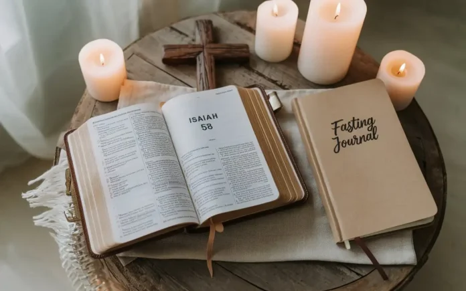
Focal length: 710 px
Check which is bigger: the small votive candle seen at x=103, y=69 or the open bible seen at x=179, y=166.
I think the open bible.
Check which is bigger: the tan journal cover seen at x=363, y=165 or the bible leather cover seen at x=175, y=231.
I think the bible leather cover.
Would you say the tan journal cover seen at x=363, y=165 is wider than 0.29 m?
No
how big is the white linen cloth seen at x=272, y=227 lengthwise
Roughly 0.467 m at its longest.
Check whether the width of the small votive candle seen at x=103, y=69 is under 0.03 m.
No
